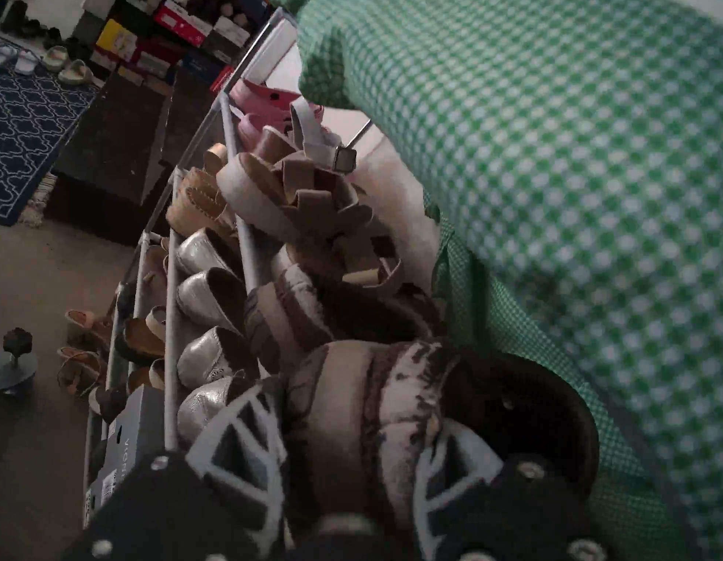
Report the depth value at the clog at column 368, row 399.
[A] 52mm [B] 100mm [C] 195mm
B

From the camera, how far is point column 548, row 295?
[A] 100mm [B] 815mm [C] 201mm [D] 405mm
A

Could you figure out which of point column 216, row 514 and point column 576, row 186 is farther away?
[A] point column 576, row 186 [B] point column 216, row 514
A

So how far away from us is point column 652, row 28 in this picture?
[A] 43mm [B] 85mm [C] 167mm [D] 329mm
B

